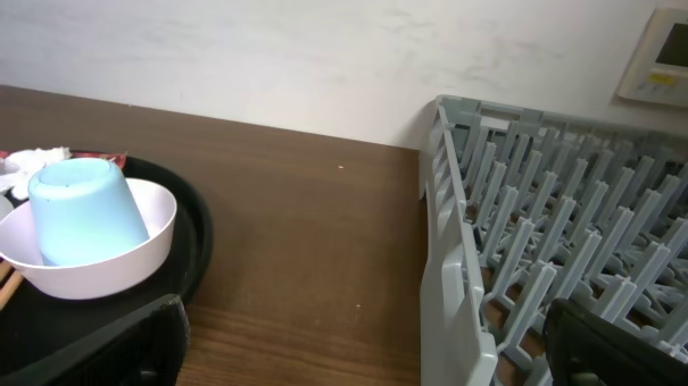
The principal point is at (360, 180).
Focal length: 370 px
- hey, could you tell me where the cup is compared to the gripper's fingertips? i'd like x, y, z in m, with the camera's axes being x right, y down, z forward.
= (-0.198, -0.009, 0.169)
